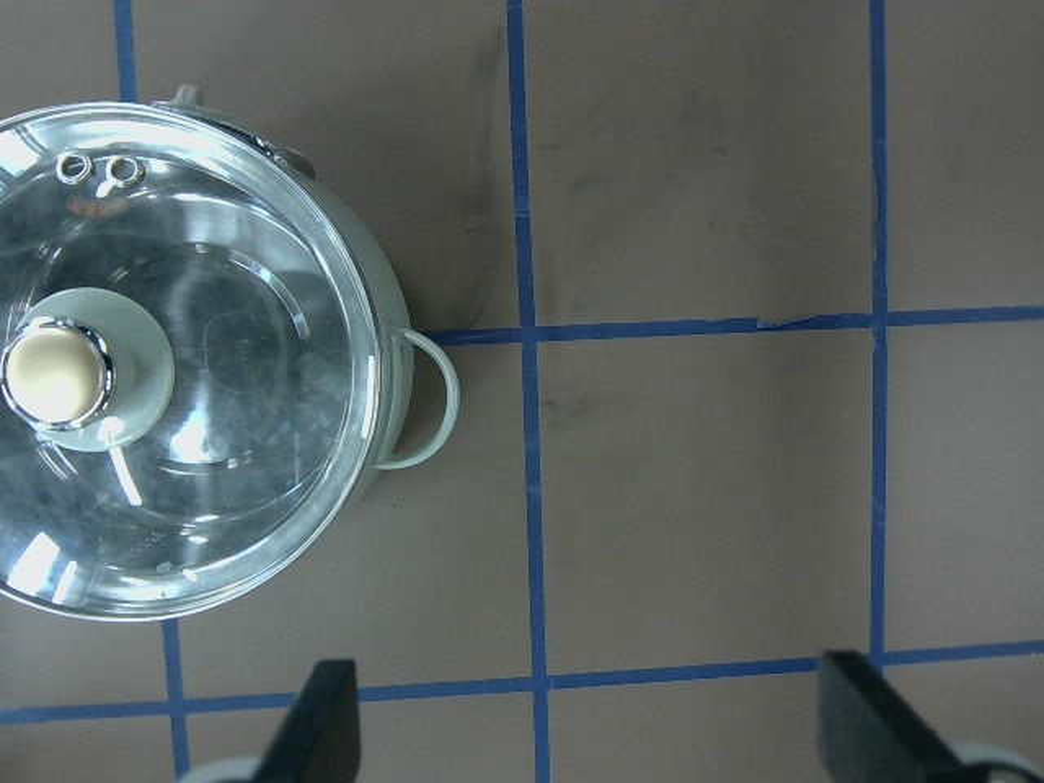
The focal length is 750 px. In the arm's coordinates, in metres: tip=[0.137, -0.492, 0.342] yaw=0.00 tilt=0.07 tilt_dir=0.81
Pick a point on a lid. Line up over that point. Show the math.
Lid: at (190, 362)
Spot straight below the gripper: (520, 458)
Error right in the picture ≈ -0.173 m
Error up in the picture ≈ 0.066 m
Picture right, in the arm's axes = (cos(yaw), sin(yaw)) = (cos(0.00), sin(0.00)) = (1.000, 0.000)
Picture up, in the arm's axes = (-sin(yaw), cos(yaw)) = (0.000, 1.000)
Move = error right · picture right + error up · picture up = -0.173 · (1.000, 0.000) + 0.066 · (0.000, 1.000) = (-0.173, 0.066) m
Goal = tip + move = (0.137, -0.492) + (-0.173, 0.066) = (-0.036, -0.426) m
Distance to move = √((-0.173)² + 0.066²) = 0.185 m
Lined up already (within 0.02 m)? 0.185 ≥ 0.02, so no
